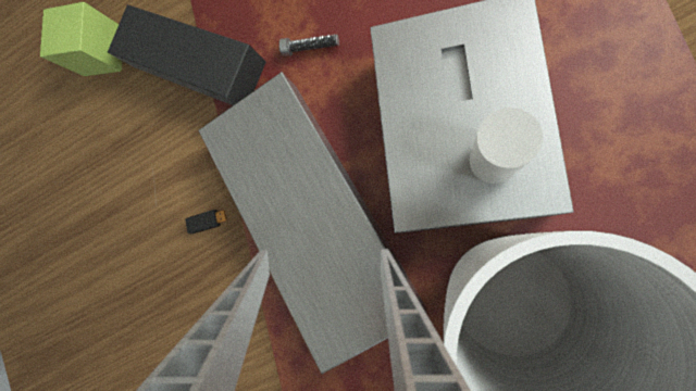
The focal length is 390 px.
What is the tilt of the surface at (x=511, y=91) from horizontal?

0 deg

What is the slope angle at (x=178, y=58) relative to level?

0 deg

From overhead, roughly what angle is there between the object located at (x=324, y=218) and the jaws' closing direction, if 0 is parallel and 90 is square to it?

60 deg

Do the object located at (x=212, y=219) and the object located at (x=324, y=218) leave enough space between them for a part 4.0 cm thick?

No

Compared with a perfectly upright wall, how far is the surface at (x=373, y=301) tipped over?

90 deg

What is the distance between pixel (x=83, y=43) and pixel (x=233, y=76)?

12.7 cm

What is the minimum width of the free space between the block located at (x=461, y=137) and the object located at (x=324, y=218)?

1.1 cm

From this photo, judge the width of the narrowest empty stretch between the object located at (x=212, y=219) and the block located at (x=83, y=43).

14.3 cm

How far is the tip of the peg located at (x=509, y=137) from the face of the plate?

4.8 cm

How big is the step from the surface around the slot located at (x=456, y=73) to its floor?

0.4 cm

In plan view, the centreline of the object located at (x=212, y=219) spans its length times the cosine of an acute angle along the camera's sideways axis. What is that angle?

14 deg

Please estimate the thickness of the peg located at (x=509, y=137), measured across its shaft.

2.5 cm

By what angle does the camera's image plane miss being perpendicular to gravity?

15 deg

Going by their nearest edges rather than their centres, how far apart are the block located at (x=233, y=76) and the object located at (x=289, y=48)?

1.5 cm

